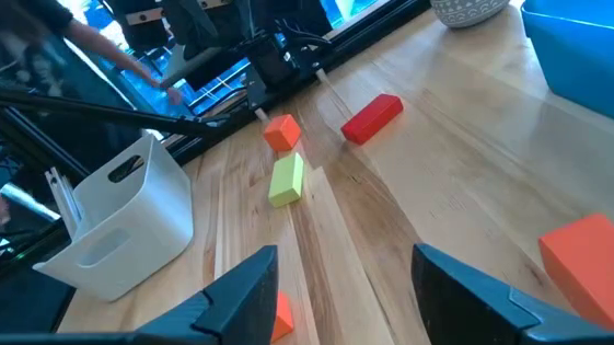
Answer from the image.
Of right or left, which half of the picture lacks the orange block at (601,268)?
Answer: left
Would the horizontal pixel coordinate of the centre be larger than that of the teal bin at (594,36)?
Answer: no
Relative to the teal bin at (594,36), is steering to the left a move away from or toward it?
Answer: away from
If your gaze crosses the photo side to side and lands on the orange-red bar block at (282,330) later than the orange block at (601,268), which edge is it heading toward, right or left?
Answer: left
